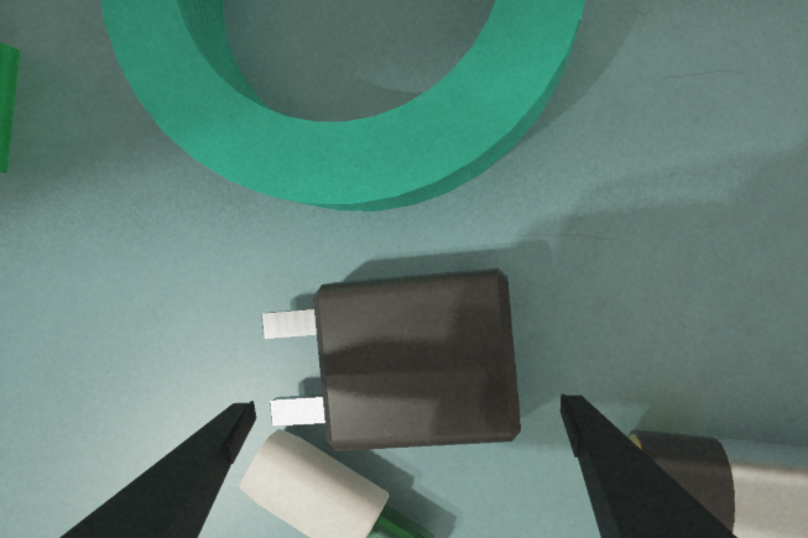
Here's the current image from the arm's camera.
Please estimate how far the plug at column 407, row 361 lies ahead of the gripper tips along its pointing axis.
I'd say 13 millimeters.
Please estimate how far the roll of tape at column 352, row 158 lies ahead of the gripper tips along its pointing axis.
I'd say 22 millimeters.
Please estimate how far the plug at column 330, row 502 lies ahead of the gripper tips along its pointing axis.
I'd say 6 millimeters.
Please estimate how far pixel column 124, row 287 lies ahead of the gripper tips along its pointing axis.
I'd say 43 millimeters.
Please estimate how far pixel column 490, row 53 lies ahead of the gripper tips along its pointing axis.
I'd say 26 millimeters.
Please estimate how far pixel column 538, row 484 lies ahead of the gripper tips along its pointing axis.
I'd say 15 millimeters.
